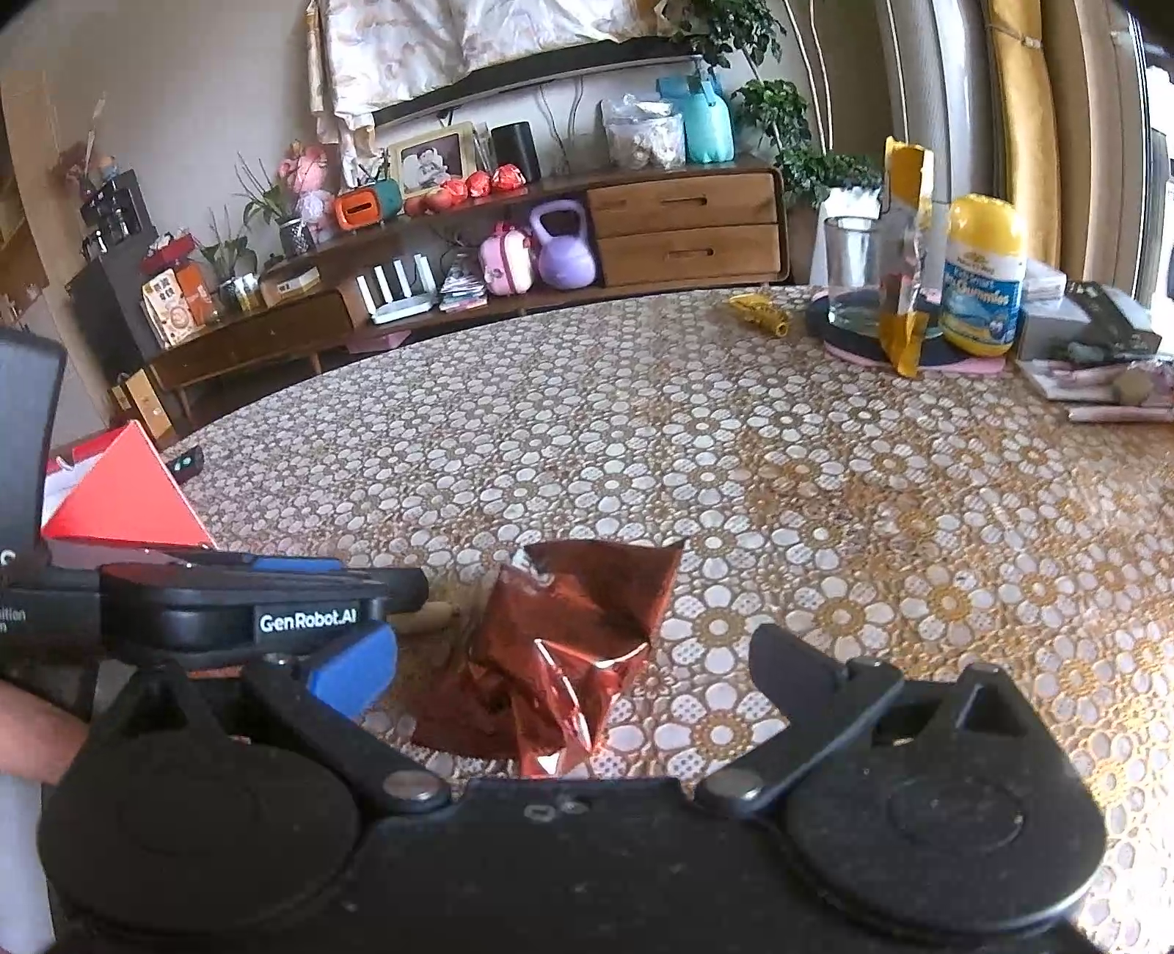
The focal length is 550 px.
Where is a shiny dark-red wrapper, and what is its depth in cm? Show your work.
Pixel: (560, 641)
Endpoints: (485, 607), (624, 690)
Size in the image = √((624 - 485)² + (690 - 607)²) = 162 px
Actual size ≈ 4.9 cm
Distance from the camera = focal length × actual size / size in the image = 550 × 4.9 / 162 = 16.6 cm
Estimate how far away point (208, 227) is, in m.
1.73
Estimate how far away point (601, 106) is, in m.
1.38
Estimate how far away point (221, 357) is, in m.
1.76
